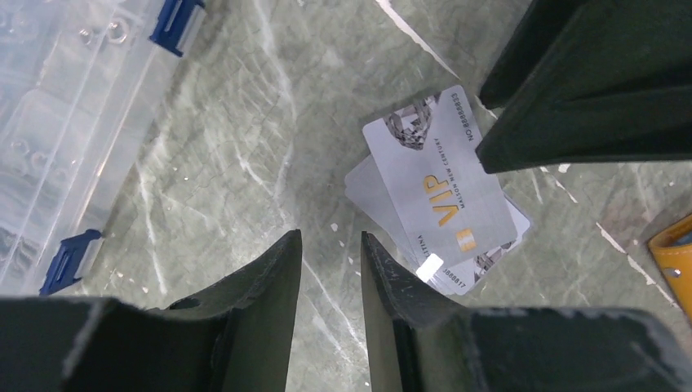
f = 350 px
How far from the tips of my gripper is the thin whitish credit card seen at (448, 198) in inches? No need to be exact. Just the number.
3
